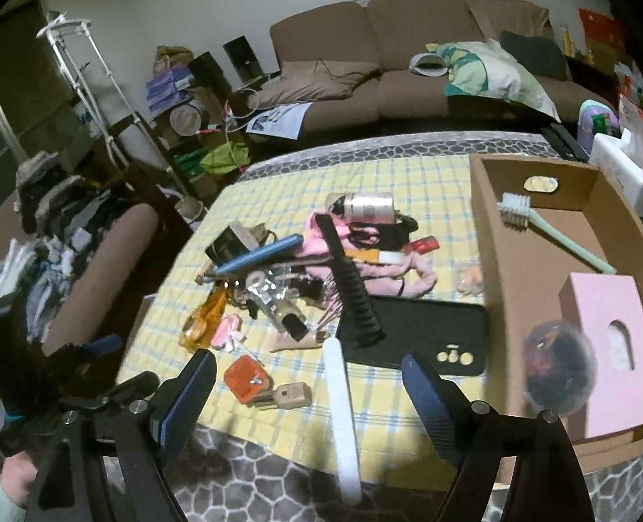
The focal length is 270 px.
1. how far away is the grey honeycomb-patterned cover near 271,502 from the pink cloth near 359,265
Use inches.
roughly 11.1 in
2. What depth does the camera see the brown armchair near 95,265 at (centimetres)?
Roughly 67.4 cm from the viewpoint.
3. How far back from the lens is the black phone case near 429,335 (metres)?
0.257 m, roughly.
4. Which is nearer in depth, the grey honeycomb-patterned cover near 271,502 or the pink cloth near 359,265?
The grey honeycomb-patterned cover is nearer the lens.
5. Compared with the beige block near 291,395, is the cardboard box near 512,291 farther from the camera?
no
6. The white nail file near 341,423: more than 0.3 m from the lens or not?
no
